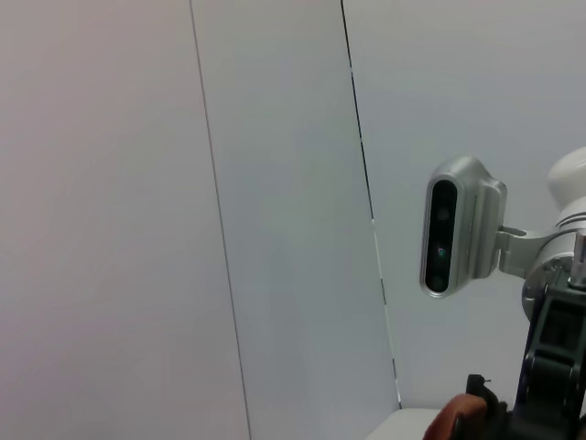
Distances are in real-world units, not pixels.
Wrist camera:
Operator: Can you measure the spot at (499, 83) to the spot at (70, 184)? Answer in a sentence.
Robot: The distance is about 614 mm.
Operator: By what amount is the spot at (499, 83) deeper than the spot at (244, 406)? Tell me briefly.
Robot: Roughly 176 mm farther from the camera.
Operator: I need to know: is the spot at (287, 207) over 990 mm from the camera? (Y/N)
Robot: N.
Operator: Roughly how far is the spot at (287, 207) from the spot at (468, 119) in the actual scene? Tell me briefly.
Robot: 314 mm
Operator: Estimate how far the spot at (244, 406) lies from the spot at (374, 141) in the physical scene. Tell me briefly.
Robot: Close to 480 mm.
